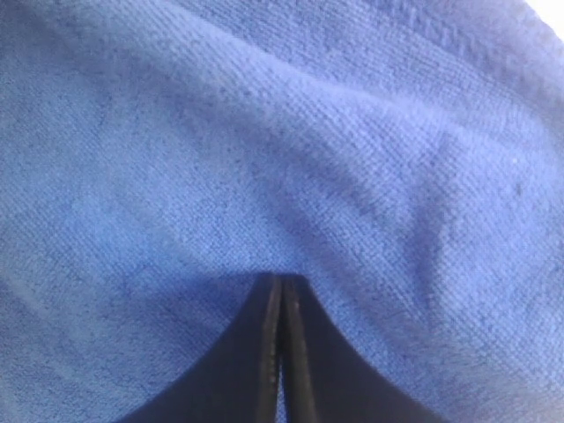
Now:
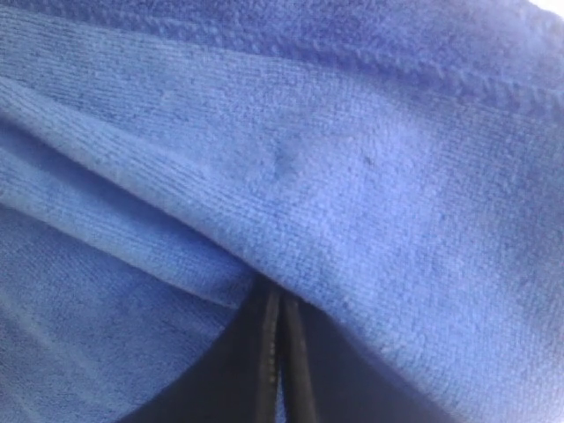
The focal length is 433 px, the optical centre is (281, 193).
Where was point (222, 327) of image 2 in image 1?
[227, 320]
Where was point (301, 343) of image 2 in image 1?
on the gripper
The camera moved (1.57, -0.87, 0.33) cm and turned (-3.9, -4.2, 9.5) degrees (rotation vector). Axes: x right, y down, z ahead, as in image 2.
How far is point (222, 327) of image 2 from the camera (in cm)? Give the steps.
In image 1: (227, 320)
Lens distortion: small
With the camera's turn undone = (227, 320) rotated by (3.9, 4.2, -9.5) degrees = (278, 293)
Shift in x = 278 - 222 = 56 px
Pixels from centre = 278 - 281 = -3 px
Depth = (focal length * move right - pixels from centre * move ahead) / shift = (433 * 1.57 - (-3) * 0.33) / 56 = (679.81 - (-0.99)) / 56 = 680.8 / 56 = 12.2 cm
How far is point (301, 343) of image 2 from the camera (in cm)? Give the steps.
In image 1: it moves with the camera, so can't triangulate
Depth: about 8.2 cm
